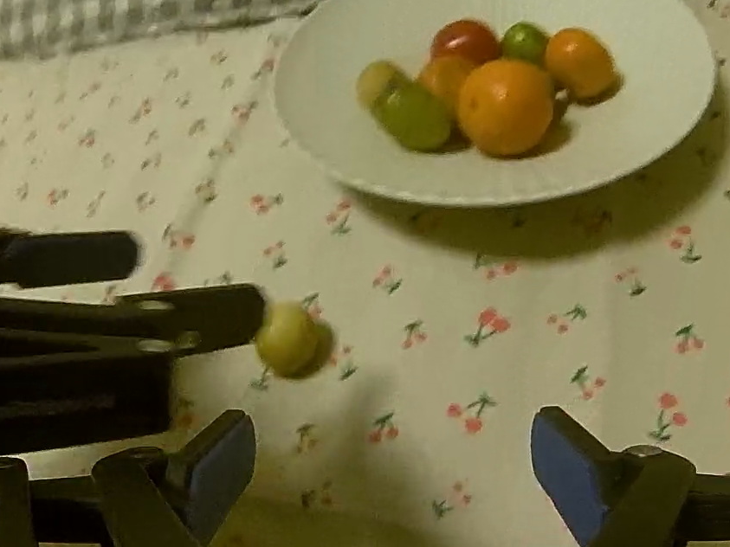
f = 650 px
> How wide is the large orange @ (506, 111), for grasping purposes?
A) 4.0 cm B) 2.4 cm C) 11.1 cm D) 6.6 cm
A)
